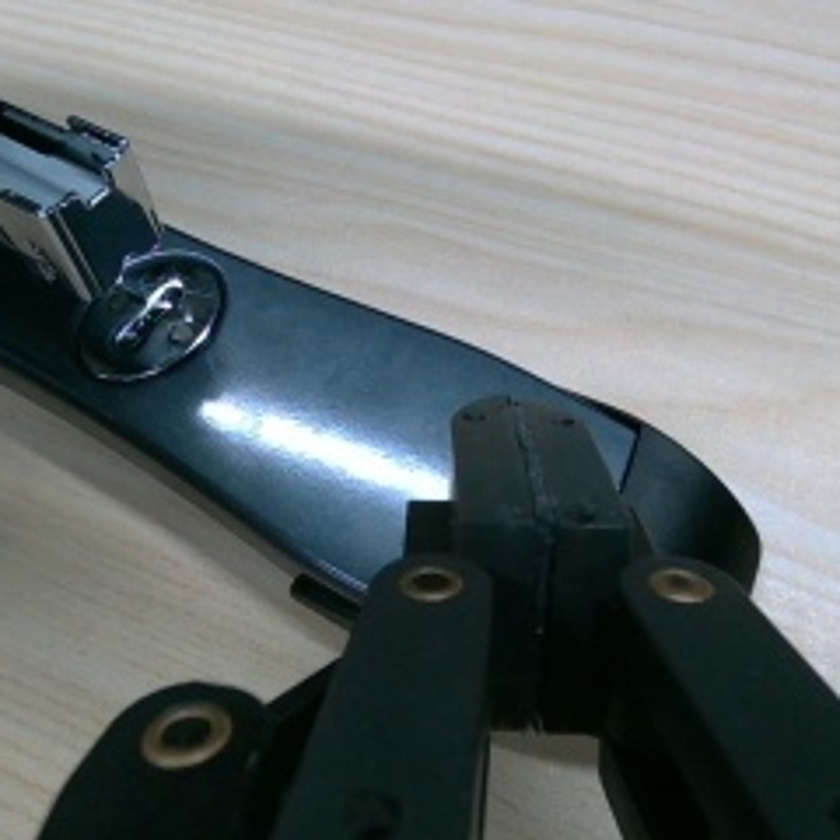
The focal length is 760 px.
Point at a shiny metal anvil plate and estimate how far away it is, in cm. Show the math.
Location: (152, 316)
Endpoints: (95, 375), (206, 264)
Apparent size = √((206 − 95)² + (375 − 264)²) = 157 px
True size ≈ 2.6 cm
Depth = focal length × true size ÷ apparent size = 760 × 2.6 ÷ 157 = 12.6 cm
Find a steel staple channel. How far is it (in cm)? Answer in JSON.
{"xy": [36, 187], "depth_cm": 11.3}
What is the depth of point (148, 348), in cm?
12.5
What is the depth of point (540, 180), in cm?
17.3
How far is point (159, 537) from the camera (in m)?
0.13
